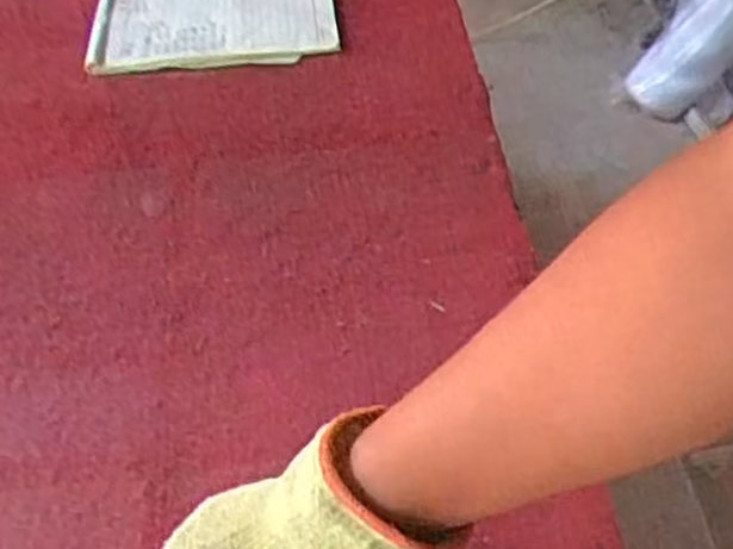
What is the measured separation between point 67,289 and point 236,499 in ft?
1.136

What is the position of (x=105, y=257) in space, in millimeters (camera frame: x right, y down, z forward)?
(-219, -14, 776)

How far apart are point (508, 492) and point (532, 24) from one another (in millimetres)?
2575

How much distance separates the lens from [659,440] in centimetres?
37.4

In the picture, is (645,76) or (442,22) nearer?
(442,22)

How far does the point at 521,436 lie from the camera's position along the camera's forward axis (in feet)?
1.269

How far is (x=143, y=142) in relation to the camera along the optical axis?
2.962 ft

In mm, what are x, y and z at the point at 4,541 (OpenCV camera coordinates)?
(-230, 170, 587)

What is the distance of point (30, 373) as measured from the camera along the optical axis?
0.684m

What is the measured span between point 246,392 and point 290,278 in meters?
0.123

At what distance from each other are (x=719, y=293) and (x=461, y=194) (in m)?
0.471

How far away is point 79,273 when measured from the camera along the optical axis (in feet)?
2.501

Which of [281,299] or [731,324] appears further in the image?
[281,299]

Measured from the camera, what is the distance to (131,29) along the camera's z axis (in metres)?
1.061

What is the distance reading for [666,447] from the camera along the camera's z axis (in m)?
0.377

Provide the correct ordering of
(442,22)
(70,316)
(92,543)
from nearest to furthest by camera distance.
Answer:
(92,543) → (70,316) → (442,22)

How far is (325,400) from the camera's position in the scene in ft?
2.147

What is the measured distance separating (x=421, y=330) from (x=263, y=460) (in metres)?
0.158

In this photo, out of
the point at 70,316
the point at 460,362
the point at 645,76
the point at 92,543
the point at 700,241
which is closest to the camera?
the point at 700,241

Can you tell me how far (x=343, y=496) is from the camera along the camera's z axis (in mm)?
411

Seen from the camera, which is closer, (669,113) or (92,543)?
(92,543)

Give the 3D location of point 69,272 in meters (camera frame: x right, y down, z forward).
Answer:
(-0.245, -0.002, 0.763)

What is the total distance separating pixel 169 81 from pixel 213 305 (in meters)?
0.353
